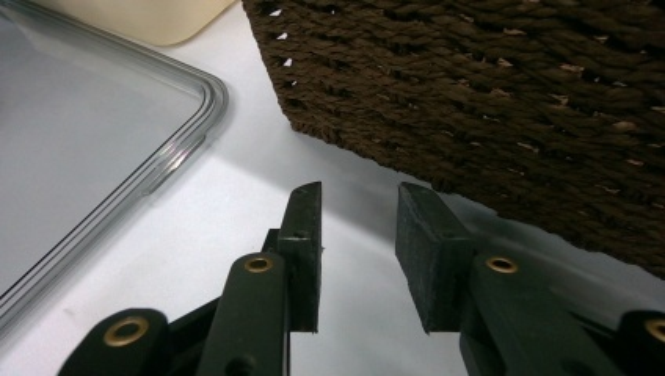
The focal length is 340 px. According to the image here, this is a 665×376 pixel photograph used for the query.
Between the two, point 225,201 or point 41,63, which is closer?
point 225,201

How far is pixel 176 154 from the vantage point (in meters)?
0.173

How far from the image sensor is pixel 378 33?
0.340ft

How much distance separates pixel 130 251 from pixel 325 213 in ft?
0.282

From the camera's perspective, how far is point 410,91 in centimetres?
11.7

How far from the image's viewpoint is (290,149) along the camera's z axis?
0.555ft

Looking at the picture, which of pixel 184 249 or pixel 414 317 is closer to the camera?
pixel 414 317

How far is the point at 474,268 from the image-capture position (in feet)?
0.219

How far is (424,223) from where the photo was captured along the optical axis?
0.077 meters

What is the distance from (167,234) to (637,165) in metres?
0.167

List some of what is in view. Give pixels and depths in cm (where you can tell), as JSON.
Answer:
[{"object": "clear lid", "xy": [85, 126]}, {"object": "brown wicker basket", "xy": [486, 85], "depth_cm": 9.8}]

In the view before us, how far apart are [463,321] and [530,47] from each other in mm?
66

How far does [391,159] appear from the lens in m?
0.147

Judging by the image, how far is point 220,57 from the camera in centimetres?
21.7

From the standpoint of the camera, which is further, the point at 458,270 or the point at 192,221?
the point at 192,221

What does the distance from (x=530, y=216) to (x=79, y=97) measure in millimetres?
253

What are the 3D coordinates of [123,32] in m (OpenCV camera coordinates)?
(-0.144, -0.107, 0.233)

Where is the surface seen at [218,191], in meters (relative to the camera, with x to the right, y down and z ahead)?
(-0.053, 0.002, 0.159)
